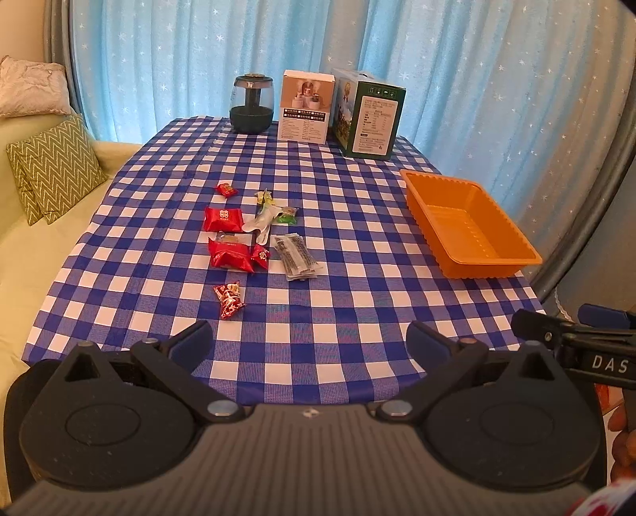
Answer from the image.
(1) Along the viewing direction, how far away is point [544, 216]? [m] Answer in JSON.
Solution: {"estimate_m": 1.033}
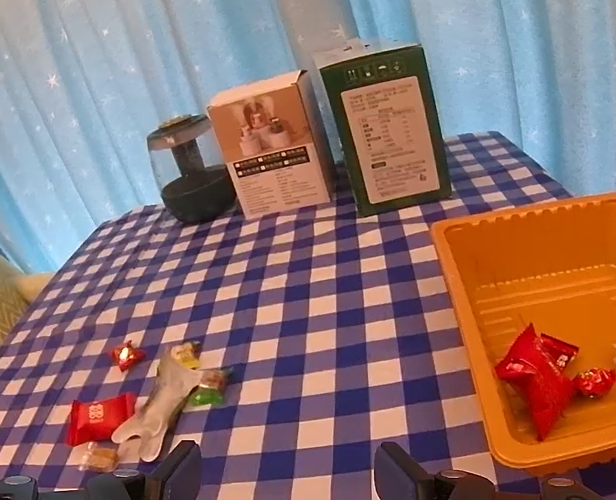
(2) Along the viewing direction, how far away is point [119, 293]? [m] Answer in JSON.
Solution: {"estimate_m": 0.646}
